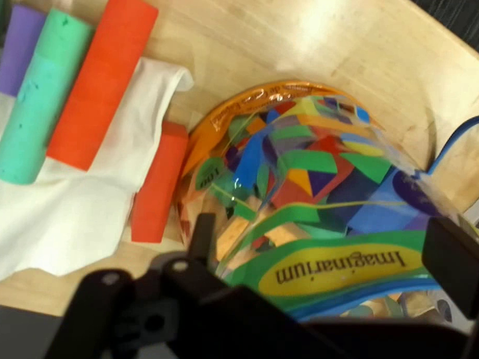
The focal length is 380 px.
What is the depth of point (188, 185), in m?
0.410
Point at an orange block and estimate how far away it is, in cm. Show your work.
Location: (151, 207)
Endpoints: (145, 179), (174, 188)
Apparent size = √((174 - 145)² + (188 - 179)²) = 30 px
Real size ≈ 3.3 cm
Distance = focal length × real size / apparent size = 380 × 3.3 / 30 = 41.8 cm
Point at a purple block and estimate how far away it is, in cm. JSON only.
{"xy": [28, 18], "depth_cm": 31.2}
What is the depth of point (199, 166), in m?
0.399
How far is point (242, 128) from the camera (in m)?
0.365
